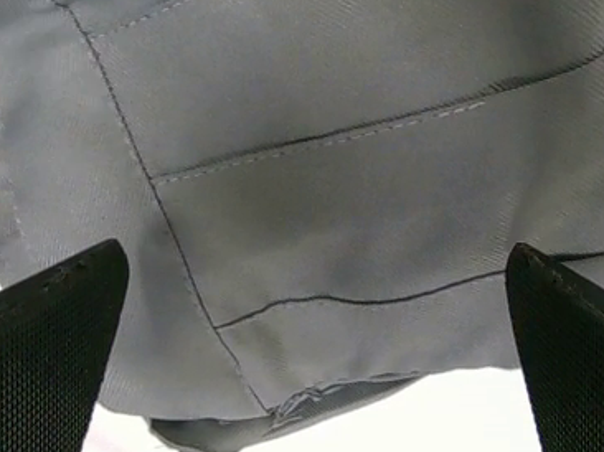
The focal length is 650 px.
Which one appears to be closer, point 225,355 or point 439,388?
point 225,355

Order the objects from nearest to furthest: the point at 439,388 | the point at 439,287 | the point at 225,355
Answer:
the point at 439,287, the point at 225,355, the point at 439,388

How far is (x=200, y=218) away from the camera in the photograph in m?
0.16

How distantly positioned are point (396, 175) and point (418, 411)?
6.14 inches

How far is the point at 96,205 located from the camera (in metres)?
0.16

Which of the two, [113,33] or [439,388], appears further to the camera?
[439,388]

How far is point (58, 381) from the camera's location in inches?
4.65

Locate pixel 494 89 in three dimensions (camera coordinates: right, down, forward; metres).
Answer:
(0.040, -0.028, 0.129)

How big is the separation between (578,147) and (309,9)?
63 mm

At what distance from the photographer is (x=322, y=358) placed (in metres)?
0.18

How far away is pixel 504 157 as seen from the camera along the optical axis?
136mm

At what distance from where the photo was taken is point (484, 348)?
0.17m

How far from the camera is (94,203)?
16.4 centimetres

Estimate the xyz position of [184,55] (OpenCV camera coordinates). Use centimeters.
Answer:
(-2.6, -3.8, 14.3)

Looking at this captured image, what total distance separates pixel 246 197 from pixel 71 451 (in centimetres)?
6.4

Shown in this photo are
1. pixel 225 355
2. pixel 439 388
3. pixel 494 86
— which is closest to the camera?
pixel 494 86

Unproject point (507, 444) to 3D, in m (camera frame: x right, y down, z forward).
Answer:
(0.088, 0.093, 0.280)

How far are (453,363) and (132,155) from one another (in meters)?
0.10

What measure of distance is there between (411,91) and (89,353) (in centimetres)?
8.3

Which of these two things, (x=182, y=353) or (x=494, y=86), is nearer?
(x=494, y=86)

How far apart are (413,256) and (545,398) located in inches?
1.78

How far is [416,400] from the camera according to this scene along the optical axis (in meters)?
0.26

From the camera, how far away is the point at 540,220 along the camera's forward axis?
0.14m
